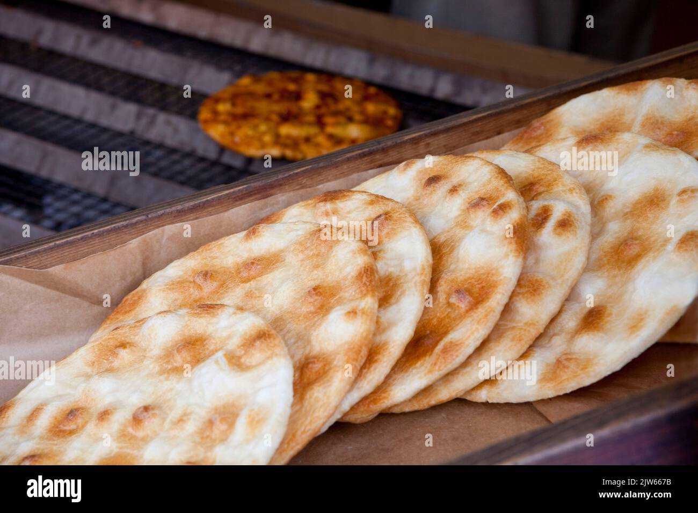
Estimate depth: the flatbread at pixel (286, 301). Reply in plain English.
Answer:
The range from the camera to the flatbread at pixel (286, 301) is 0.658 m.
